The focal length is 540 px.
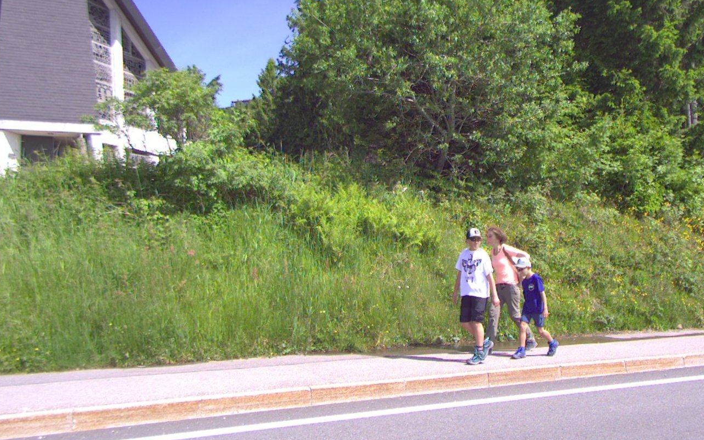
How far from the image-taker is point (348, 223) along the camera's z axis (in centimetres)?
947

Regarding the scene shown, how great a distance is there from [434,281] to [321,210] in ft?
7.58

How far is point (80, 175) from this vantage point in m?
9.91

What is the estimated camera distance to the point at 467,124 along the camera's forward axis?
1387cm

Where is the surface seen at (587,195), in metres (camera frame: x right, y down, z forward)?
(5.69, -0.57, 12.67)

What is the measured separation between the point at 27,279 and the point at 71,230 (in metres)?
1.43

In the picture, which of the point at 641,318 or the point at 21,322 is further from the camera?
the point at 641,318

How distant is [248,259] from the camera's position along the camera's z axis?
872cm

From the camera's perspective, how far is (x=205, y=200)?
9561 mm

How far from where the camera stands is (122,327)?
23.1ft

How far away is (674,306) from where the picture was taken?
9917mm

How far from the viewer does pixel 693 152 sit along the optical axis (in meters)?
13.4

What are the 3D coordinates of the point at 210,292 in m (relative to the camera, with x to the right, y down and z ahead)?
(-2.06, 1.02, 8.01)

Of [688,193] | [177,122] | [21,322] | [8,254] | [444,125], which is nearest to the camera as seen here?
[21,322]

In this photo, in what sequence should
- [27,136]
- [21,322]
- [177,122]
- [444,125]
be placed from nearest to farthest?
[21,322] < [177,122] < [444,125] < [27,136]

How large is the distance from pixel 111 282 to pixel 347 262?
11.6 feet

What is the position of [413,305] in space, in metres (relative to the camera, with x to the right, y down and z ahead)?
(1.01, 1.35, 8.66)

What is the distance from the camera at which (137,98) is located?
9.12 metres

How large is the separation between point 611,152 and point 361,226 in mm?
8292

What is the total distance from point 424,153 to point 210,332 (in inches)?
292

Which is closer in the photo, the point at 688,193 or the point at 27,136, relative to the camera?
the point at 688,193

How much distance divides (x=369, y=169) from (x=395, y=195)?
1369 mm
